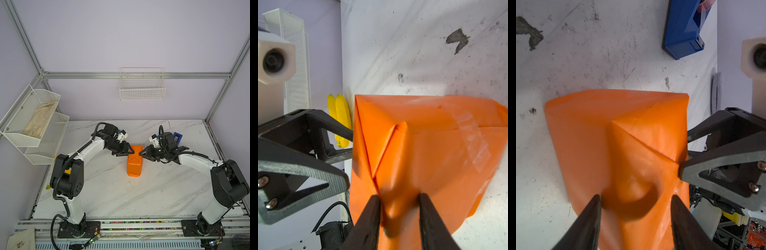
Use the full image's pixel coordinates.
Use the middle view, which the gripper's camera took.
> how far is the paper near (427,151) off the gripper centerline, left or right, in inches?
Right 0.7 in.
